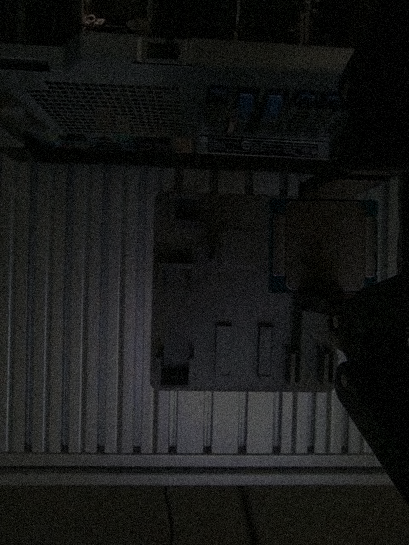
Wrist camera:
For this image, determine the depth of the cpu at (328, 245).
15.7 cm, roughly.
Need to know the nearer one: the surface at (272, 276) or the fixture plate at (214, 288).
the surface at (272, 276)
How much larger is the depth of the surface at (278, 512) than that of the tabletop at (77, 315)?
Around 85.1 cm, I think.
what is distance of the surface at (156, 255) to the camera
The depth is 37.0 cm.
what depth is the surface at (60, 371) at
That's 37.0 cm.
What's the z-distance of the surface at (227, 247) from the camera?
Roughly 23.3 cm.
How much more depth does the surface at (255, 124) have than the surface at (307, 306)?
Around 18.3 cm deeper.
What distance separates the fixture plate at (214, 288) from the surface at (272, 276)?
~21.0 cm
